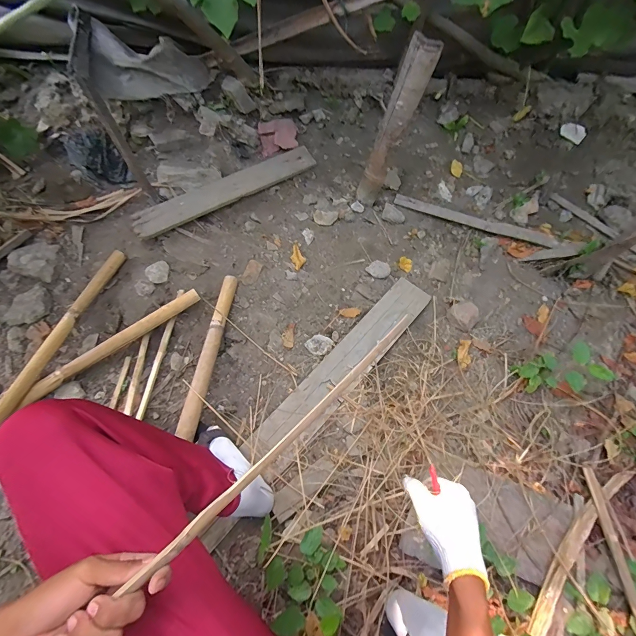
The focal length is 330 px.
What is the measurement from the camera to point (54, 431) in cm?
42.9

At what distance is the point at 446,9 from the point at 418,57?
1.638 feet

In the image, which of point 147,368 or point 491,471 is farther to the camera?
point 147,368

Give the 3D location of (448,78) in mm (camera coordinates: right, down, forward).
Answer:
(452, -826, 1130)

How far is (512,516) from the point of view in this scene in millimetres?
681

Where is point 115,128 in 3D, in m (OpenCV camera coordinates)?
(-0.485, -0.456, 0.787)

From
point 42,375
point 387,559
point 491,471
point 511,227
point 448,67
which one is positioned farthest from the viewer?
point 448,67

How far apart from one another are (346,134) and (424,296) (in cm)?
63.8

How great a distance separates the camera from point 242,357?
87.6 cm

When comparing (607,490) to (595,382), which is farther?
(595,382)

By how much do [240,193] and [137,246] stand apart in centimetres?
34.5

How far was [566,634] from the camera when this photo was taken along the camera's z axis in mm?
584

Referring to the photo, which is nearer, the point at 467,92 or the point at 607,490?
the point at 607,490

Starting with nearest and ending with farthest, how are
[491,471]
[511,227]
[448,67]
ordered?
1. [491,471]
2. [511,227]
3. [448,67]

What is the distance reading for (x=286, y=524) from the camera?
0.694 m

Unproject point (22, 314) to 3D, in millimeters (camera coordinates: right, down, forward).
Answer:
(-783, -9, 868)

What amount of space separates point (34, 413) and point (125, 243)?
69.0cm

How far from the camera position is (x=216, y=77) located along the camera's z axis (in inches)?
42.56

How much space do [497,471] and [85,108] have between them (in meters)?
1.555

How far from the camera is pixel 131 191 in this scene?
39.90 inches

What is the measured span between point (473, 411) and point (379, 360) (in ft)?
0.832

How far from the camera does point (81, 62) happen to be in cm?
96.5

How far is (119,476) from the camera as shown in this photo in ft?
1.486
